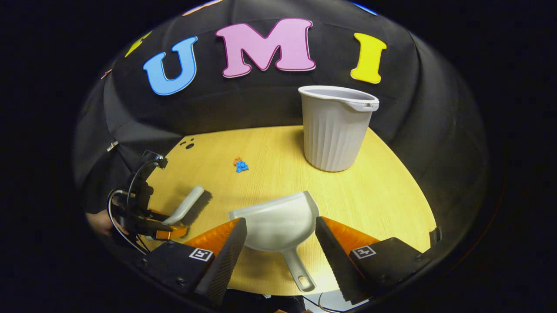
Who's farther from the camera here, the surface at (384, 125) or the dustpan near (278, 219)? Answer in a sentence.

Of the surface at (384, 125) and the dustpan near (278, 219), the one with the larger depth is the surface at (384, 125).

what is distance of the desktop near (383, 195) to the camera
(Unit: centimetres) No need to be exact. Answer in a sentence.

In camera coordinates, the desktop near (383, 195) has a depth of 30 cm.

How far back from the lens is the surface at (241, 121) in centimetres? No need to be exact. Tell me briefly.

The surface at (241, 121) sits 64 cm from the camera.

